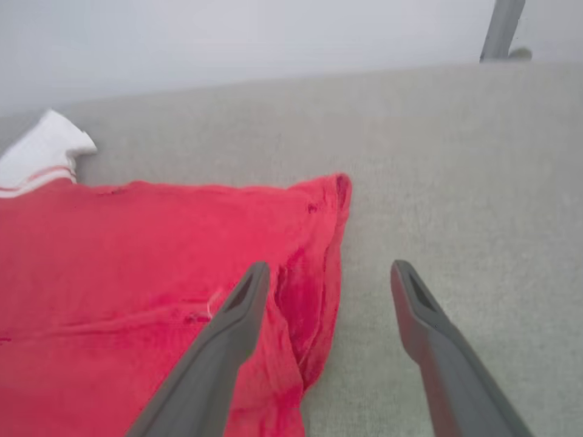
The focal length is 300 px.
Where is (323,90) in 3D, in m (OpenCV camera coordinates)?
(0.036, -0.145, 0.332)

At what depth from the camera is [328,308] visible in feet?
0.623

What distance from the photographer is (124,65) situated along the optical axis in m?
0.545

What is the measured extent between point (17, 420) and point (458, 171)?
1.163ft

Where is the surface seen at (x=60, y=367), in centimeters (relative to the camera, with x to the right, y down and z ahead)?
(-15.0, 9.7, 20.4)

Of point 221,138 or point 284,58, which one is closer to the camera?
point 221,138

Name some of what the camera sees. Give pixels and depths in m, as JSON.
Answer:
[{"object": "thin grey post", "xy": [500, 31], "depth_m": 0.449}, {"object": "hem", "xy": [323, 284], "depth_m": 0.196}]

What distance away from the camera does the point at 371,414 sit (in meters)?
0.171

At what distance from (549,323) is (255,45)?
1.754 ft

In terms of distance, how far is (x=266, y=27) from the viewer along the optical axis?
47.5 cm

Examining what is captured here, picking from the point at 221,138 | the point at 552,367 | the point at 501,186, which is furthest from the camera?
the point at 221,138

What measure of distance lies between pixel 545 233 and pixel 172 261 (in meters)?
0.275

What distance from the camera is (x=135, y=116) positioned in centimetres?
36.9

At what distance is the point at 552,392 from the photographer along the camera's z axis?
153 mm

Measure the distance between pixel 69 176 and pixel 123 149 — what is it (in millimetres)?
57

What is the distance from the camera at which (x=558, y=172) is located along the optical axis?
0.222 metres

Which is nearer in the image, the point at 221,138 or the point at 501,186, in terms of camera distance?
the point at 501,186

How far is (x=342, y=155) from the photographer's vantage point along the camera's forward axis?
27.0 centimetres
